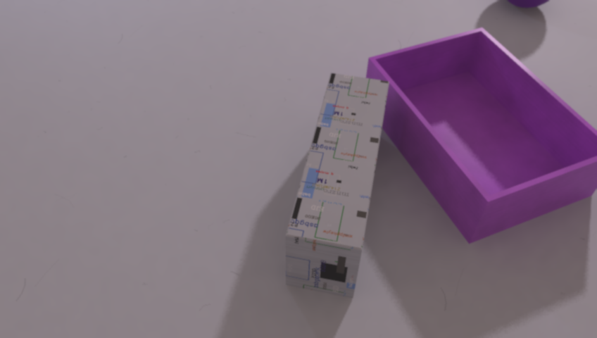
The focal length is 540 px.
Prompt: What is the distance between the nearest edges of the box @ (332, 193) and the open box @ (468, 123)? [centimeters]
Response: 0.6 centimeters

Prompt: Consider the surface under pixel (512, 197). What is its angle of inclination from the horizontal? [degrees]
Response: 90 deg

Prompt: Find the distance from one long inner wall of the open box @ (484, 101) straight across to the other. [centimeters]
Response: 10.5 centimeters

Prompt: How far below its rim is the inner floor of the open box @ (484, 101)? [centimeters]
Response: 4.5 centimeters

